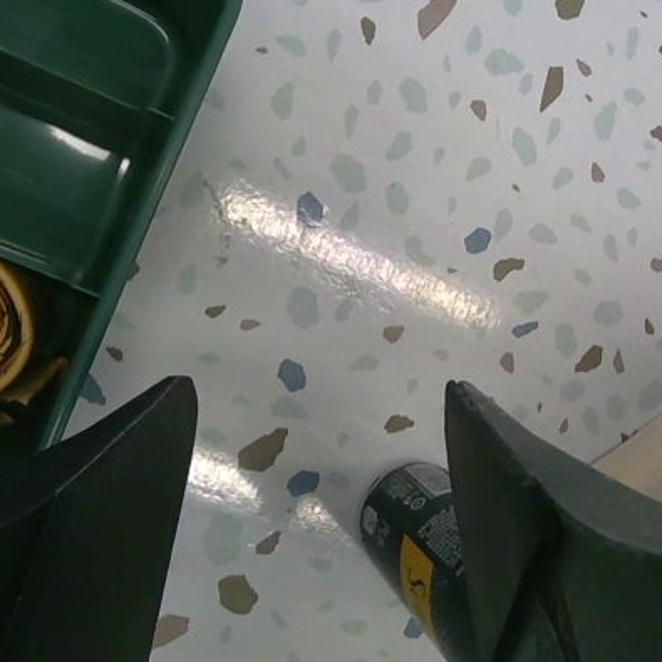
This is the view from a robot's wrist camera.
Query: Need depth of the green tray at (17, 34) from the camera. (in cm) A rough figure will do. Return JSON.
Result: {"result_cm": 25}
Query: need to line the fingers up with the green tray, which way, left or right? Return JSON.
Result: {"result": "left"}
